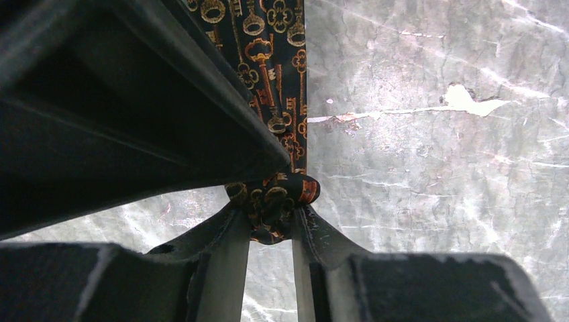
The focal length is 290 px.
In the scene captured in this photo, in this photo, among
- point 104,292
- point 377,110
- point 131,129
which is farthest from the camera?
point 377,110

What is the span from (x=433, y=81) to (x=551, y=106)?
6.7cm

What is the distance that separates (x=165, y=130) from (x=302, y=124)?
78 millimetres

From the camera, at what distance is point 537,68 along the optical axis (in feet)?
0.464

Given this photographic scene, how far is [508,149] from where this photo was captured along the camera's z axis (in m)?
0.157

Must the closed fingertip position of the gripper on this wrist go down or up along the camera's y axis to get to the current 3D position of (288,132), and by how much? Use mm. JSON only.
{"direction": "up", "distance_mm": 32}

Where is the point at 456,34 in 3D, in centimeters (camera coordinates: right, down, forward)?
(8.1, -6.0, 13.4)

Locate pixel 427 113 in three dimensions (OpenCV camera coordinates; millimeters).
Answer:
(74, -25, 148)

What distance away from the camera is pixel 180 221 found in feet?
0.546

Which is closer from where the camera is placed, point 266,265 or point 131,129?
point 131,129

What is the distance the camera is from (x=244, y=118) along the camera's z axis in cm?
7.9

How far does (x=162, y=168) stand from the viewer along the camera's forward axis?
82mm

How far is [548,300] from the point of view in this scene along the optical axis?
0.202 metres

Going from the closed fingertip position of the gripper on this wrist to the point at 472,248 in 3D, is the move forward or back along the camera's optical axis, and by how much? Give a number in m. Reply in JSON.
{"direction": "forward", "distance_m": 0.033}

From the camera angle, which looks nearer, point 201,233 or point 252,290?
point 201,233

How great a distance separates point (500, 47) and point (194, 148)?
150mm

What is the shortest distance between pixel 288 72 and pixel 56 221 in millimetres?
101

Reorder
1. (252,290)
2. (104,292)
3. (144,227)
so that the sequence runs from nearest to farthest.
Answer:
1. (104,292)
2. (144,227)
3. (252,290)

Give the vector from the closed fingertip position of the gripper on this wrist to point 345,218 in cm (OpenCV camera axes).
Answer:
(4.2, 1.5, 2.0)

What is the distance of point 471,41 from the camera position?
0.136 meters

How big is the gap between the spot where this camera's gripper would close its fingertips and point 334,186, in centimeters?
3.7

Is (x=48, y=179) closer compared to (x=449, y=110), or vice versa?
(x=48, y=179)

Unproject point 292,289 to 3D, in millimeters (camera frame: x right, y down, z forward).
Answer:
(6, 83, 189)

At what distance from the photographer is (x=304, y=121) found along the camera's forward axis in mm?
140

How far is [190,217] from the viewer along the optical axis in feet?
0.543

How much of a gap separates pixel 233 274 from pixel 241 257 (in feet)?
0.048
